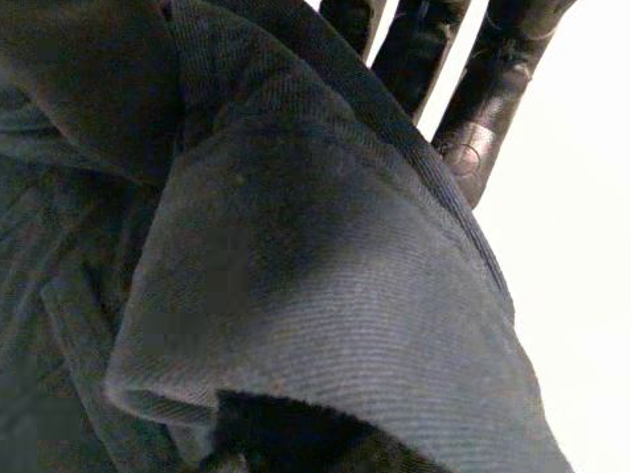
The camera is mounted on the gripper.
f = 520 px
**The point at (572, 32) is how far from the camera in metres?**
0.664

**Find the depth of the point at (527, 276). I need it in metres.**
0.657

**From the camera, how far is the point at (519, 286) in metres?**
0.661

